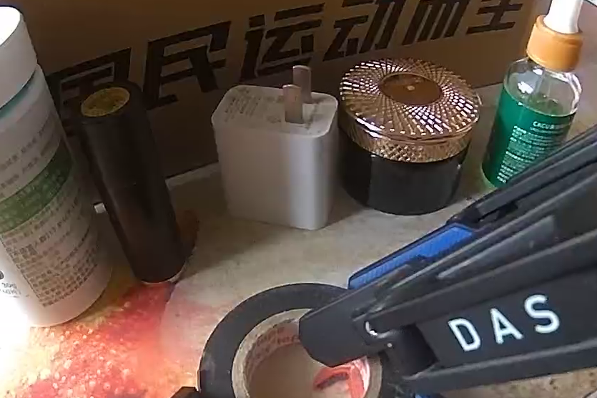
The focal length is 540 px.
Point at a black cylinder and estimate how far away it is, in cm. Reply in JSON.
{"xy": [131, 186], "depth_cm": 16.1}
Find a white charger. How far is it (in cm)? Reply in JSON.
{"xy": [281, 157], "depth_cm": 19.2}
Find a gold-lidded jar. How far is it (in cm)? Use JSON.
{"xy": [406, 136], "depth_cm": 19.0}
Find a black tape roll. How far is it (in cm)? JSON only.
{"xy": [302, 379], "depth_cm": 16.0}
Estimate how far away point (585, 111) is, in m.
0.28
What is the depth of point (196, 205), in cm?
22.7
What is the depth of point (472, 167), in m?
0.24
